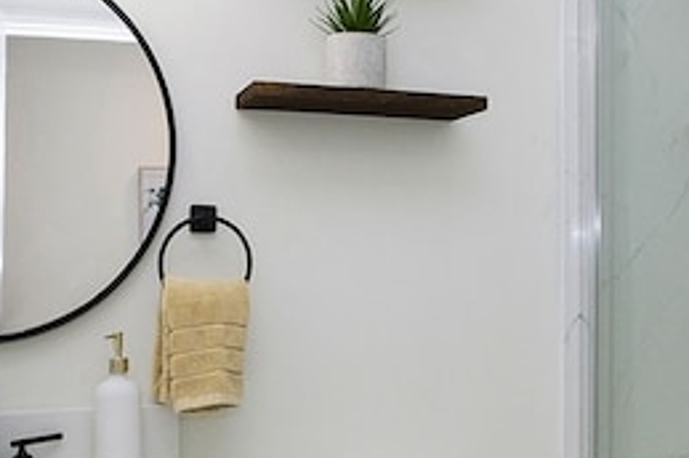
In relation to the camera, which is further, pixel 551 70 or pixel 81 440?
pixel 551 70

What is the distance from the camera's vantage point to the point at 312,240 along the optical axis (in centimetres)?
200

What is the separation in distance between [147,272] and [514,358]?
74 cm

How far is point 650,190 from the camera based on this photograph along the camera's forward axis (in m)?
1.97

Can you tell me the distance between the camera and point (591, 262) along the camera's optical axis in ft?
7.00

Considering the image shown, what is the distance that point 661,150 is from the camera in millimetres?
1939

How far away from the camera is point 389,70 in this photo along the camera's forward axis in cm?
206

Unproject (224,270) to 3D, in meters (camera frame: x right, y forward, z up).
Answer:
(-0.21, 1.94, -0.08)

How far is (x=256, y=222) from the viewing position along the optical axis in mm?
1967

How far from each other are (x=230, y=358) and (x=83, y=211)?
13.9 inches

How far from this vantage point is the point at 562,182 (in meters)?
2.16

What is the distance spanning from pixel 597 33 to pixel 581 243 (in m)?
0.42

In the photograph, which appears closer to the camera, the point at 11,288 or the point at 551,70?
the point at 11,288

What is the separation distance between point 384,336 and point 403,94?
0.46m

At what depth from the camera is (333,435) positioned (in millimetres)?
1996

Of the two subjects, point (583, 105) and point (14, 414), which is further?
point (583, 105)

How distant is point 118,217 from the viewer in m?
1.88

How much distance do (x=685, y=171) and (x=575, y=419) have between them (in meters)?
0.57

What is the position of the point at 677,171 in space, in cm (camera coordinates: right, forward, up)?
(59, 189, 10)

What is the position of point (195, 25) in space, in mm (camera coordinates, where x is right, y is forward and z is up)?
(-262, 1953, 359)

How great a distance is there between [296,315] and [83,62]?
1.89 ft
